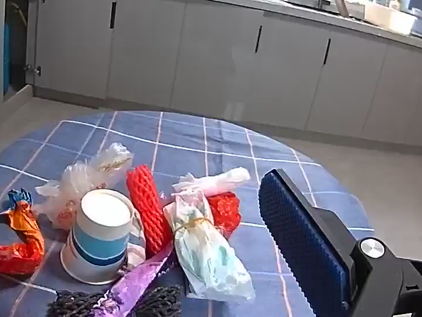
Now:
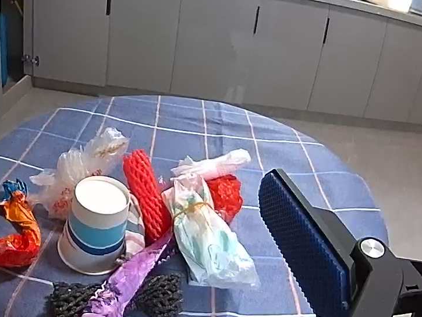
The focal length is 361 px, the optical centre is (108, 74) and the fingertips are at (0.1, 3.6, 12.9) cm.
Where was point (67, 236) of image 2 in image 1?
[70, 246]
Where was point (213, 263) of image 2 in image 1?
[212, 276]
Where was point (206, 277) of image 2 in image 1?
[204, 289]
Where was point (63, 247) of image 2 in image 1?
[66, 257]
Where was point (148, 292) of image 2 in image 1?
[148, 302]
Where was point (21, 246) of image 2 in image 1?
[26, 255]
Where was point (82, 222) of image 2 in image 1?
[87, 233]
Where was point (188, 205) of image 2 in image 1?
[188, 220]
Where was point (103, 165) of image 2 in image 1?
[107, 179]
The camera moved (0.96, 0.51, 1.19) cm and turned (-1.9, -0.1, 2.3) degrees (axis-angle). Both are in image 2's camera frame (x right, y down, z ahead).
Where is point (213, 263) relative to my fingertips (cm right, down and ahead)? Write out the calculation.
In image 1: (212, 276)
Lens distortion: too large to triangulate
Estimated depth ~ 27.2 cm
Right of the camera ~ 9.1 cm
Down from the camera ~ 16.3 cm
Offset = (right, down, depth) - fingertips = (9.1, 16.3, 27.2) - (0.1, 3.6, 12.9) = (9.0, 12.7, 14.3) cm
Between the fingers? no
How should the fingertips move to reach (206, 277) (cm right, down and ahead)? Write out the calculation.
In image 1: (204, 289)
Lens distortion: too large to triangulate
Estimated depth ~ 28.6 cm
Right of the camera ~ 9.0 cm
Down from the camera ~ 18.7 cm
Offset = (right, down, depth) - fingertips = (9.0, 18.7, 28.6) - (0.1, 3.6, 12.9) = (8.9, 15.1, 15.7) cm
Between the fingers? no
